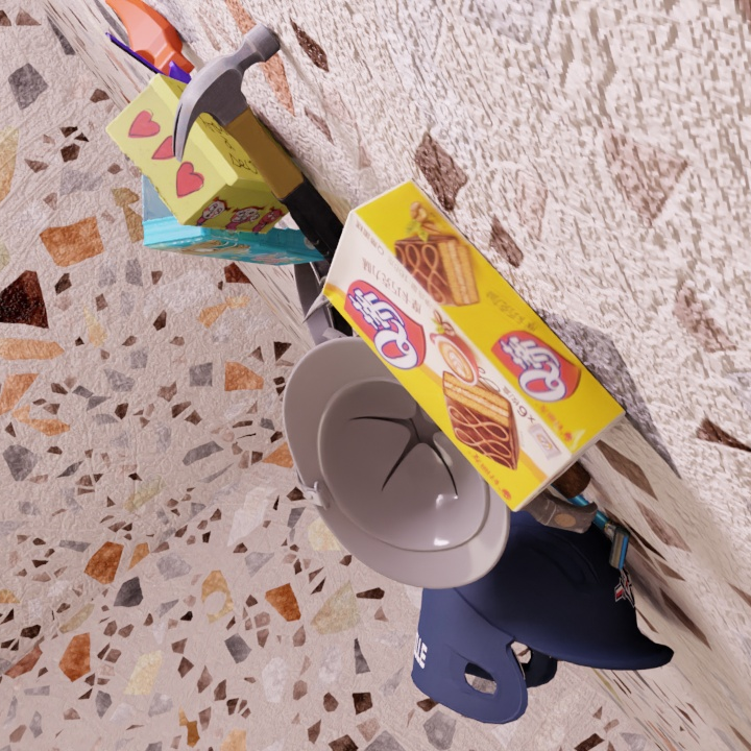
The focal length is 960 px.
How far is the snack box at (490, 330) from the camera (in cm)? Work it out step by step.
Edges: (348, 215), (574, 462)
Real size across the view ≈ 24.4 cm
Size in the image = √((574 - 348)² + (462 - 215)²) = 335 px
Distance = focal length · real size / size in the image = 960 · 24.4 / 335 = 69.9 cm
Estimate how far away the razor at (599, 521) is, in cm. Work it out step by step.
Edges: (575, 495), (624, 569)
Real size across the view ≈ 8.9 cm
Size in the image = √((624 - 575)² + (569 - 495)²) = 89 px
Distance = focal length · real size / size in the image = 960 · 8.9 / 89 = 96.0 cm
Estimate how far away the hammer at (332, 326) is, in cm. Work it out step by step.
Edges: (303, 308), (584, 489)
Real size across the view ≈ 31.3 cm
Size in the image = √((584 - 303)² + (489 - 308)²) = 334 px
Distance = focal length · real size / size in the image = 960 · 31.3 / 334 = 90.0 cm
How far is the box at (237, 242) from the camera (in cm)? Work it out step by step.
Edges: (141, 197), (323, 259)
Real size across the view ≈ 22.1 cm
Size in the image = √((323 - 141)² + (259 - 197)²) = 192 px
Distance = focal length · real size / size in the image = 960 · 22.1 / 192 = 110.5 cm
